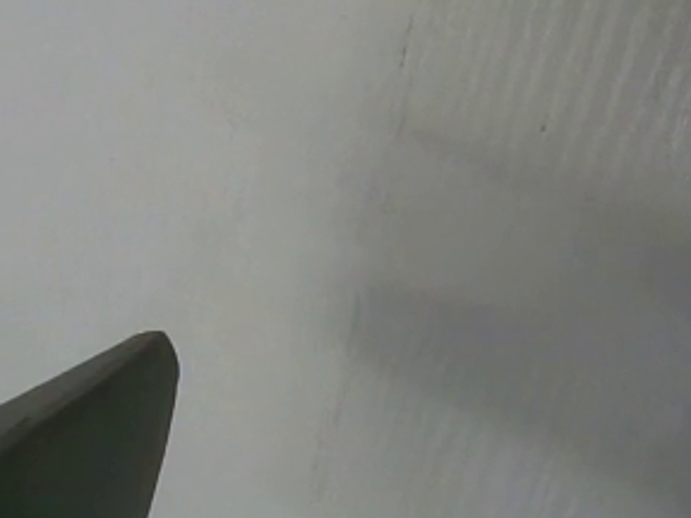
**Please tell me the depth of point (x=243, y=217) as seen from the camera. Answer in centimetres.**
approximately 21.2cm

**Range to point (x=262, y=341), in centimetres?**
approximately 21.1cm

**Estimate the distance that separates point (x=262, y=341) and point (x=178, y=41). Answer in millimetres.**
approximately 72mm

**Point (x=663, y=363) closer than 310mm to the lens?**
yes

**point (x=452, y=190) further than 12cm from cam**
yes

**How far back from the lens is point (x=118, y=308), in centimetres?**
approximately 24.2cm

